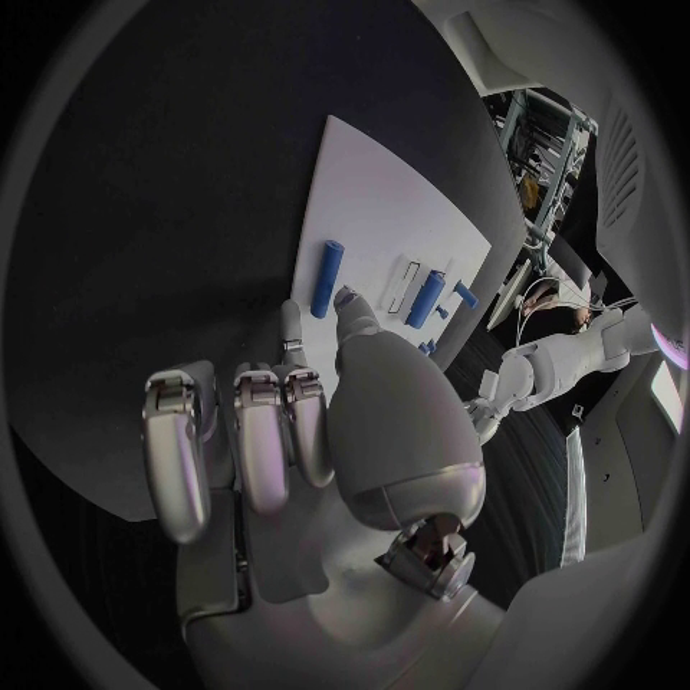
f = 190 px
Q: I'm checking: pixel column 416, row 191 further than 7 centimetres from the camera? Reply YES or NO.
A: YES.
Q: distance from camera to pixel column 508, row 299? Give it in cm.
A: 123.0
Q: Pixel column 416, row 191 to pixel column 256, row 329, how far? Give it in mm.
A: 173
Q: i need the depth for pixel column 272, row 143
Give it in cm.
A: 7.9
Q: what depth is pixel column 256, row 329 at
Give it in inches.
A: 5.9
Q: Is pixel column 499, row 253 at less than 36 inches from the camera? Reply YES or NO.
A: YES.
